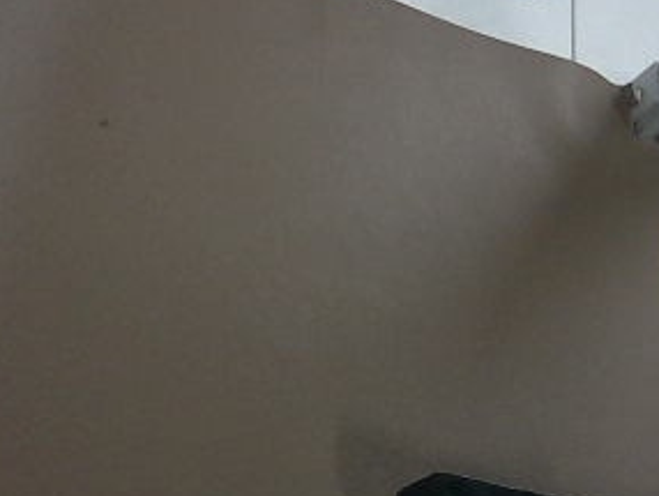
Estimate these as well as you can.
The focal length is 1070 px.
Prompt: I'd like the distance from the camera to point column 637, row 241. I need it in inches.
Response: around 19.7 in

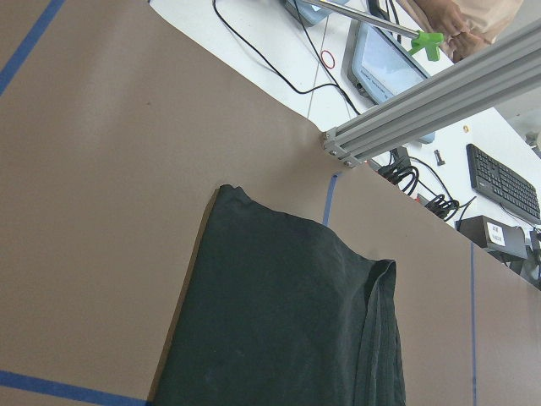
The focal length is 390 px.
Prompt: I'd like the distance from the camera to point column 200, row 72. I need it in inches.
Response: around 19.1 in

